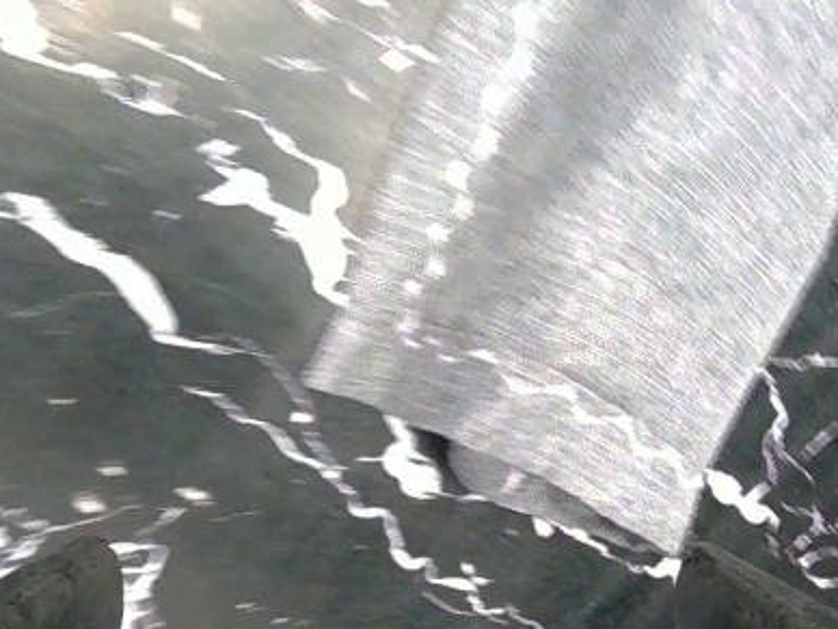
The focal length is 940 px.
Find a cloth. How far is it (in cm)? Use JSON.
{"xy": [670, 91], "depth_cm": 21.8}
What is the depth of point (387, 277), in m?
0.253
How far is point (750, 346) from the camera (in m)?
0.258
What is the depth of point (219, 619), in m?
0.279
